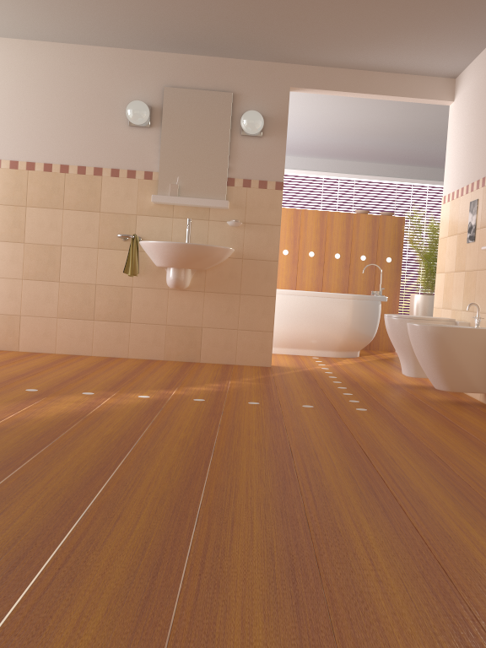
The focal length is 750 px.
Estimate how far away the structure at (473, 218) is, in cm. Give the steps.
Endpoints: (474, 199), (470, 243)
True size ≈ 28.7 cm
Size in pixels = √((474 - 470)² + (243 - 199)²) = 44 px
Depth = focal length × true size / size in pixels = 750 × 28.7 / 44 = 489.2 cm
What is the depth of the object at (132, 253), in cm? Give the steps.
Endpoints: (137, 236), (128, 275)
True size ≈ 29.0 cm
Size in pixels = √((137 - 128)² + (275 - 236)²) = 40 px
Depth = focal length × true size / size in pixels = 750 × 29.0 / 40 = 543.8 cm
